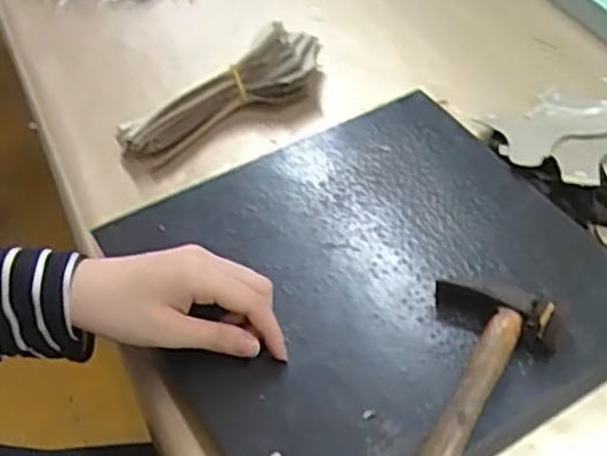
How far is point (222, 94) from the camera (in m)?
0.603
